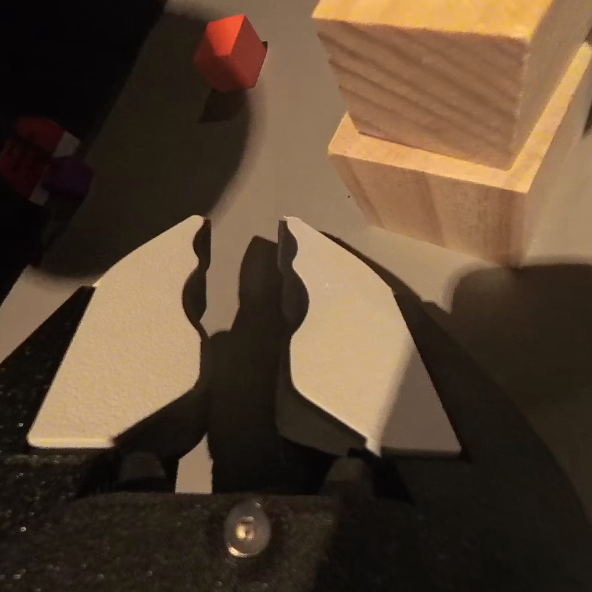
When the spot at pixel (241,59) and the spot at pixel (344,293) are compared by camera distance, the farther is the spot at pixel (241,59).
In the depth comparison of the spot at pixel (71,7) and the spot at pixel (408,412), the closer one is the spot at pixel (408,412).
Straight-line distance, the spot at pixel (344,293) to the spot at pixel (460,123): 42 millimetres.
In the real scene, the spot at pixel (241,59) and the spot at pixel (153,253) are separated by 145 millimetres, point to point.
Between the spot at pixel (71,7) and the spot at pixel (391,317), the distance is 277 millimetres.
